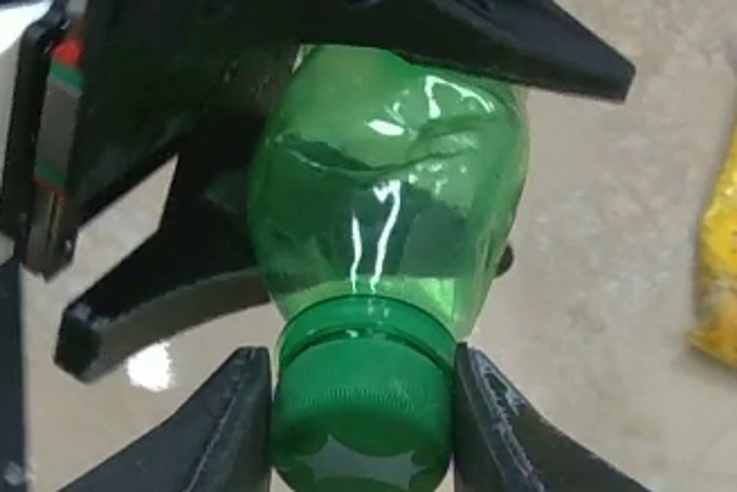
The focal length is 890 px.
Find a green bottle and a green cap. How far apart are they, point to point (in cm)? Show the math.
Green bottle: pixel (387, 171), depth ≈ 16.3 cm
Green cap: pixel (362, 392), depth ≈ 13.1 cm
Offset in the image plane ≈ 3.6 cm
Depth offset = 16.3 - 13.1 = 3.2 cm
Total distance = √(offset in the image plane² + depth offset²) = √(3.6² + 3.2²) = 4.8 cm
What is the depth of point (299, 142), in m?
0.170
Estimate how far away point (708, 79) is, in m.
0.595
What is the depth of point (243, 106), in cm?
21.9
